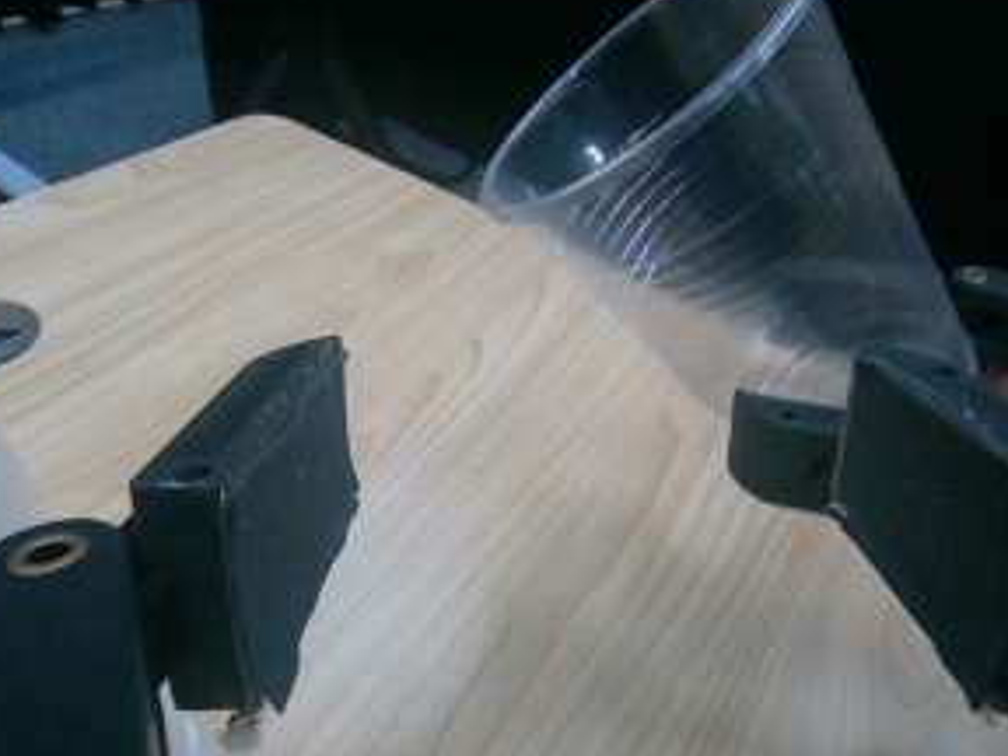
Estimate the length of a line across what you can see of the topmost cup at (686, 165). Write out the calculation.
True size ≈ 8.3 cm
Endpoints: (631, 15), (770, 392)
Size in pixels = √((770 - 631)² + (392 - 15)²) = 402 px
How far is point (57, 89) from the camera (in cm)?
169.0
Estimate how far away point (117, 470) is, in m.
0.284
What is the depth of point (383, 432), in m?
0.319
